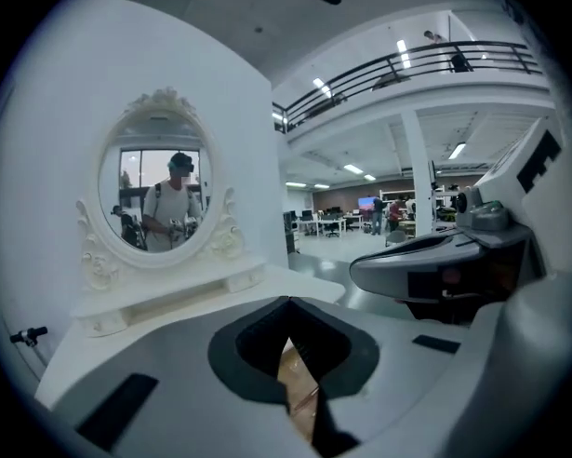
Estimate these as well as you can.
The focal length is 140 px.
Question: Report the depth value at the point at (348, 185). Answer in feet. Reply in plain English.
Answer: It's roughly 16.9 feet from the lens.

Question: How far off is the point at (261, 265) from the point at (348, 185) in feet? Reply in plain English.
Answer: Looks like 18.2 feet.

Question: closer one? the point at (294, 151) / the point at (330, 194)
Reply in plain English.
Answer: That would be the point at (294, 151).

